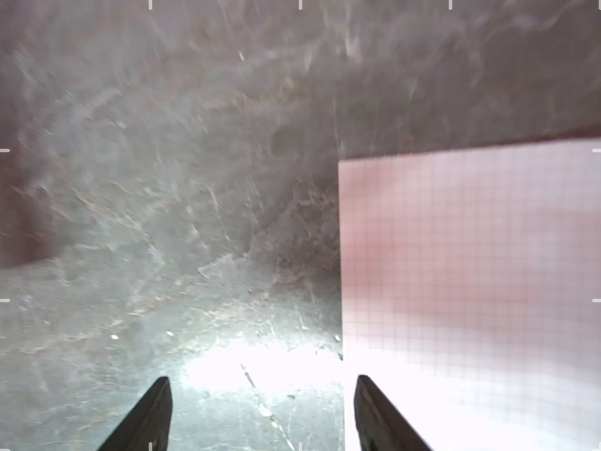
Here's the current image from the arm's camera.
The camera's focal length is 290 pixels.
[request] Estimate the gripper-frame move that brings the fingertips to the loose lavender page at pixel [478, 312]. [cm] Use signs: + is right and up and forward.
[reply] +8.4, +1.1, +2.6
